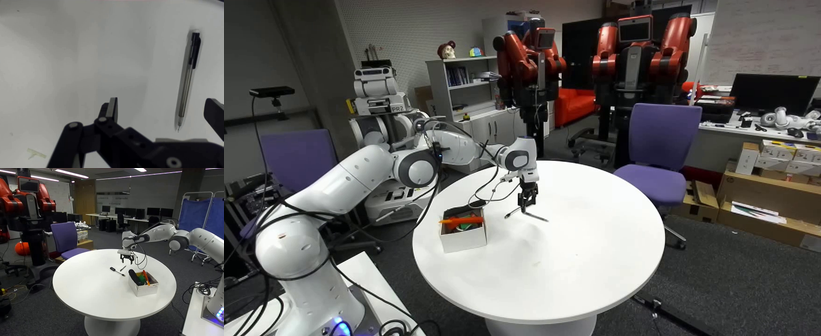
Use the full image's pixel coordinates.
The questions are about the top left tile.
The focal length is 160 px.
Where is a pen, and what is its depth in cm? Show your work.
Position in the image: (187, 81)
Endpoints: (181, 124), (197, 32)
Size in the image = √((197 - 181)² + (124 - 32)²) = 93 px
True size ≈ 13.3 cm
Depth = focal length · true size / size in the image = 160 · 13.3 / 93 = 22.9 cm
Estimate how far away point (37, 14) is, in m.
0.207
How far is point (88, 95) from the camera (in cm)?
24.4
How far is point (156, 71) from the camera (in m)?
0.220
